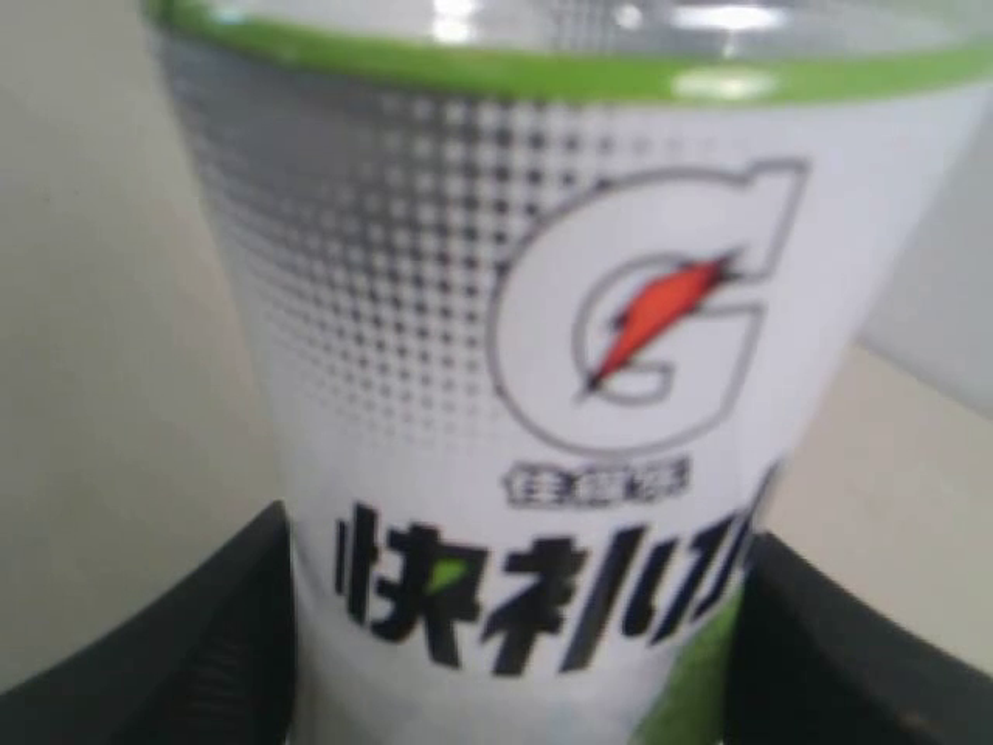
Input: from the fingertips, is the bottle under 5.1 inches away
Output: yes
